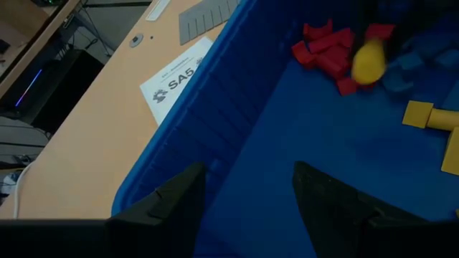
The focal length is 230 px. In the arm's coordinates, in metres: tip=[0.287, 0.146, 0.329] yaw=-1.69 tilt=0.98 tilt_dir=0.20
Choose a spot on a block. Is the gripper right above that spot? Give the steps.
Block: at (418, 110)
Going straight down, the gripper lands at: (325, 244)
Gap right in the image ~ 0.180 m
Gap up in the image ~ 0.179 m
Image right, in the arm's axes = (cos(yaw), sin(yaw)) = (cos(-1.69), sin(-1.69)) = (-0.119, -0.993)
Image up, in the arm's axes = (-sin(yaw), cos(yaw)) = (0.993, -0.119)
Move = gap right * image right + gap up * image up = 0.180 * (-0.119, -0.993) + 0.179 * (0.993, -0.119) = (0.156, -0.200) m
Goal = tip + move = (0.287, 0.146) + (0.156, -0.200) = (0.443, -0.054) m
Length of the move = sqrt(0.156**2 + (-0.200)**2) = 0.254 m
Lined up (within 0.02 m)? 0.254 >= 0.02, so no
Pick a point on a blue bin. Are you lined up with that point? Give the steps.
Blue bin: at (262, 115)
Going straight down, the gripper lands at: (325, 244)
Gap right in the image ~ -0.079 m
Gap up in the image ~ 0.258 m
Image right, in the arm's axes = (cos(yaw), sin(yaw)) = (cos(-1.69), sin(-1.69)) = (-0.119, -0.993)
Image up, in the arm's axes = (-sin(yaw), cos(yaw)) = (0.993, -0.119)
Move = gap right * image right + gap up * image up = -0.079 * (-0.119, -0.993) + 0.258 * (0.993, -0.119) = (0.266, 0.048) m
Goal = tip + move = (0.287, 0.146) + (0.266, 0.048) = (0.553, 0.194) m
Length of the move = sqrt(0.266**2 + 0.048**2) = 0.270 m
Lined up (within 0.02 m)? 0.270 >= 0.02, so no
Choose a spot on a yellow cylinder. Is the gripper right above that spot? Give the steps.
Yellow cylinder: at (443, 118)
Going straight down, the gripper lands at: (325, 244)
Gap right in the image ~ 0.200 m
Gap up in the image ~ 0.154 m
Image right, in the arm's axes = (cos(yaw), sin(yaw)) = (cos(-1.69), sin(-1.69)) = (-0.119, -0.993)
Image up, in the arm's axes = (-sin(yaw), cos(yaw)) = (0.993, -0.119)
Move = gap right * image right + gap up * image up = 0.200 * (-0.119, -0.993) + 0.154 * (0.993, -0.119) = (0.129, -0.217) m
Goal = tip + move = (0.287, 0.146) + (0.129, -0.217) = (0.416, -0.071) m
Length of the move = sqrt(0.129**2 + (-0.217)**2) = 0.252 m
Lined up (within 0.02 m)? 0.252 >= 0.02, so no
